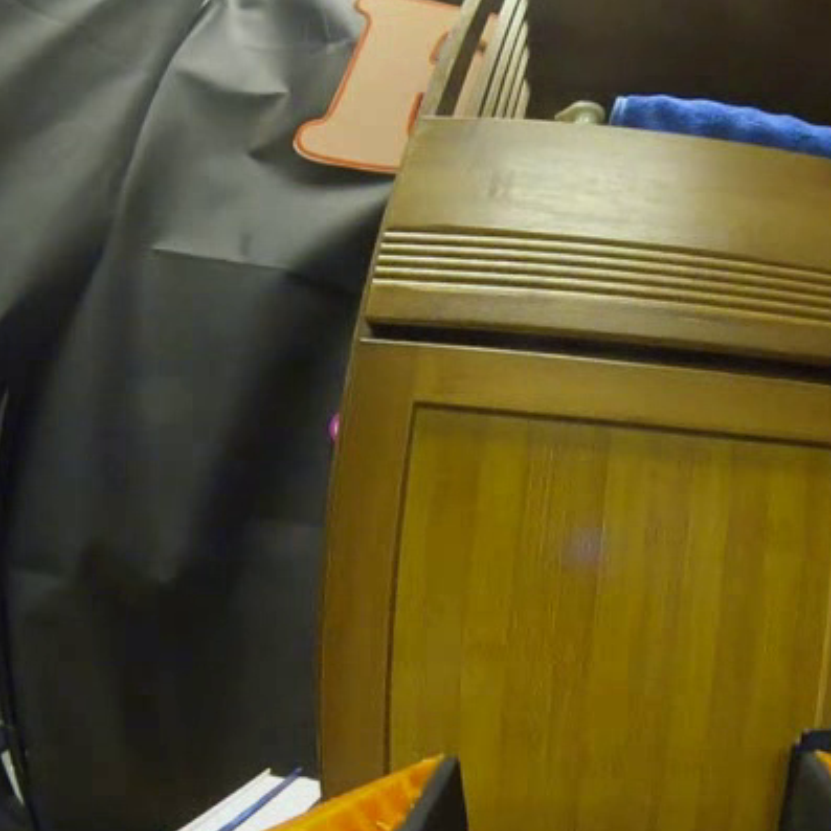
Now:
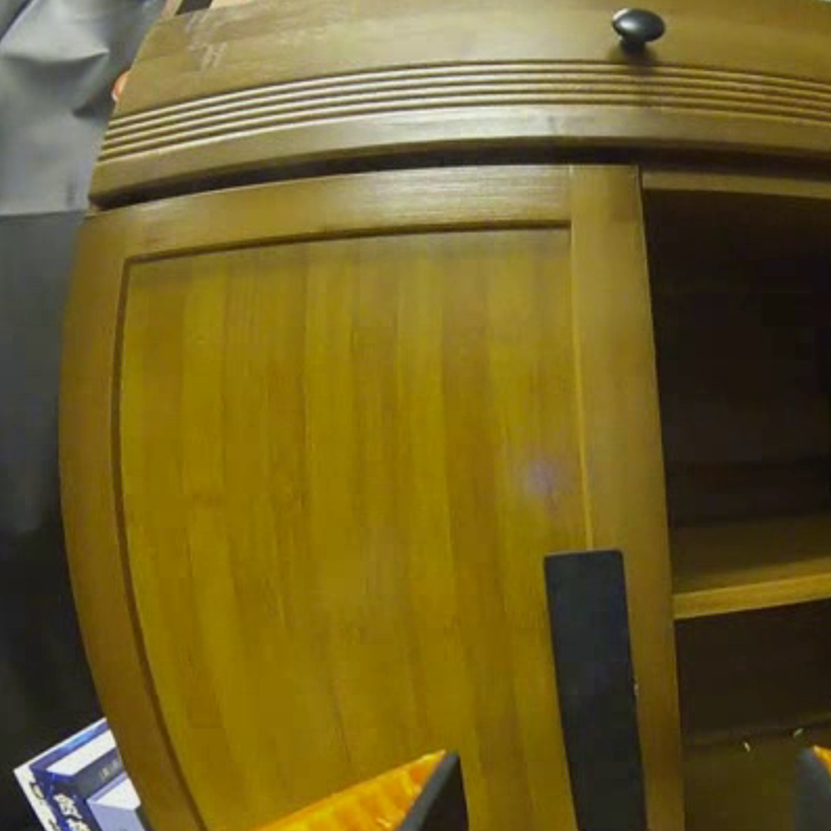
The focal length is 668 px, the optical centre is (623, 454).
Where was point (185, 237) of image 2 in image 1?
[482, 394]
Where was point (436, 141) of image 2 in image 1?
[732, 345]
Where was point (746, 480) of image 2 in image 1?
out of view
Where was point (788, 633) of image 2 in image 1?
out of view
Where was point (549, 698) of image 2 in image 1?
out of view
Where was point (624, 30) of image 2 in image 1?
out of view
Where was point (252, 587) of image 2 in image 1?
[516, 729]
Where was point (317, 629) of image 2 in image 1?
[570, 768]
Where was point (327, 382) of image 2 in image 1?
[622, 562]
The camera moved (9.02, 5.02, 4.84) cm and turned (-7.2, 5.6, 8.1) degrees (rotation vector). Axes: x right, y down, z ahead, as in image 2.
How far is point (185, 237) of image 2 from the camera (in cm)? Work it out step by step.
In image 1: (482, 394)
Lens distortion: too large to triangulate
Depth by eye ≈ 22.2 cm
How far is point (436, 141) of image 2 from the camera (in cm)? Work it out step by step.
In image 1: (732, 345)
Lens distortion: too large to triangulate
Depth by eye ≈ 24.3 cm
